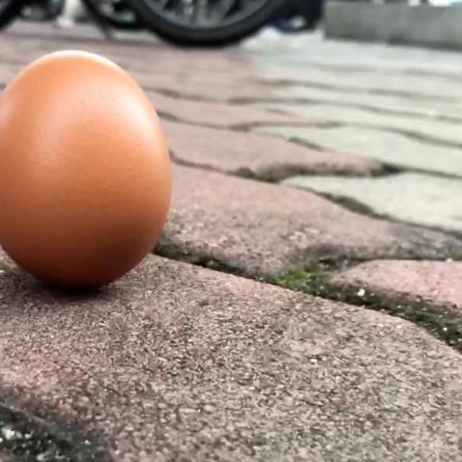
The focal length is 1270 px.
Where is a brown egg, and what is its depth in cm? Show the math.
Location: (75, 171)
Edge pixels: (66, 53), (85, 284)
Apparent span = √((85 − 66)² + (284 − 53)²) = 232 px
Physical span ≈ 5.5 cm
Distance = focal length × physical span ÷ apparent span = 1270 × 5.5 ÷ 232 = 30.1 cm
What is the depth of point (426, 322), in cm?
31.5
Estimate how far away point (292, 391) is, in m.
0.28
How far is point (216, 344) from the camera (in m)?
0.29
